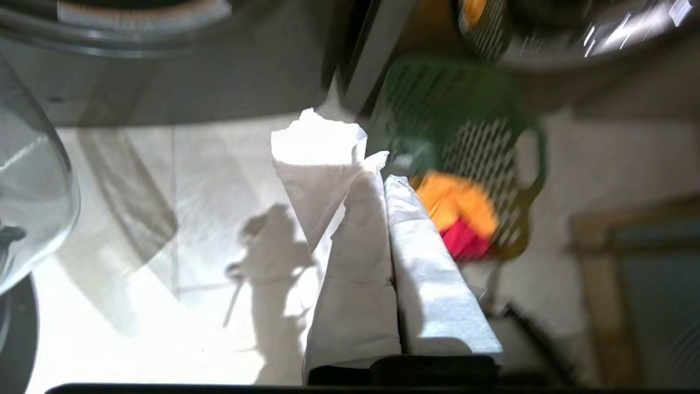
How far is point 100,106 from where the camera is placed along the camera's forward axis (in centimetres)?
58.1

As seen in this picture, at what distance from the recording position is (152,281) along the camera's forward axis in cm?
75.0

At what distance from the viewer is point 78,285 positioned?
28.21 inches

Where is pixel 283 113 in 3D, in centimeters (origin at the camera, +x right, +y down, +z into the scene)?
(-13.3, -17.4, 71.1)

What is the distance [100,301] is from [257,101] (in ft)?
1.706

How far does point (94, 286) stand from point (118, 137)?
12.25 inches

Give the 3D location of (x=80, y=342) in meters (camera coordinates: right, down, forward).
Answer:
(-0.529, 0.282, 0.689)

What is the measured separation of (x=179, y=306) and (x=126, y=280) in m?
0.122

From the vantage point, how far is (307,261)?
2.736 feet

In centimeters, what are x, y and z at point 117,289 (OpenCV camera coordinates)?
(-48.1, 18.7, 73.0)

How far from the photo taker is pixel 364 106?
73.0cm

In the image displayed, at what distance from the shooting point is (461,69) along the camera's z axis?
598 millimetres

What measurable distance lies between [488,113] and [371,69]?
26.5 cm

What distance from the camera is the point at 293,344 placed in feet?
2.549

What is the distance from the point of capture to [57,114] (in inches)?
22.99

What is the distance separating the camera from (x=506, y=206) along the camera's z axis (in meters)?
0.681

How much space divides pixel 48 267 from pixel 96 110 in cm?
36.5

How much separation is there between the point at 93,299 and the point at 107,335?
3.14 inches
